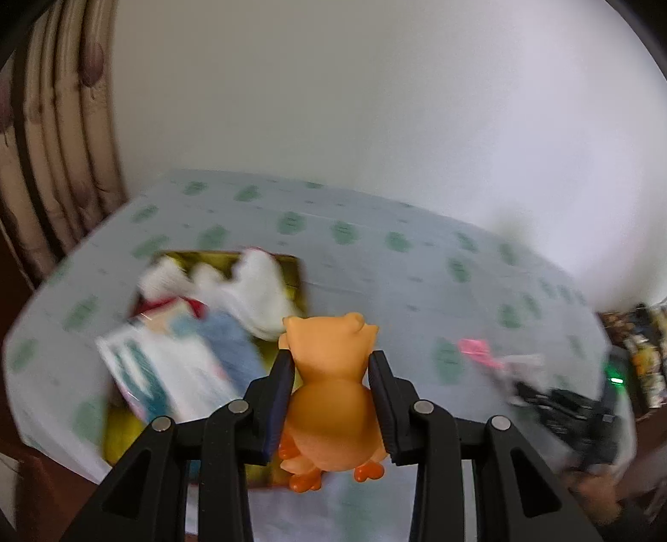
**Question:** the depth at the spot seen at <172, 376>? Roughly is fine. Answer in a sentence.
**Answer:** Its depth is about 0.15 meters.

**Question:** how far between the spot seen at <232, 346> and the soft orange rubber animal toy seen at <331, 393>
Roughly is fine. Tell me briefly.
**Answer:** Best guess: 0.14 meters.

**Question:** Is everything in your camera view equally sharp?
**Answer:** No, the gripper and what it holds are fairly sharp, while the background is blurry.

**Question:** Looking at this photo, what's the depth of the soft orange rubber animal toy seen at <331, 393>? Roughly is fine. Tell me briefly.
**Answer:** Approximately 0.10 meters.

**Question:** Tell me if the spot seen at <232, 346> is beyond 0.1 meters from the camera. Reply YES or NO.
**Answer:** YES

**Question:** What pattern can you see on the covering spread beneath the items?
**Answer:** It is pale with scattered green leaf-like shapes.

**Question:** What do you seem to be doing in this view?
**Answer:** I seem to be holding an orange toy in my gripper above a table, next to a box of assorted items.

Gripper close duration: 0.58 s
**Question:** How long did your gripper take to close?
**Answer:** 0.58 s

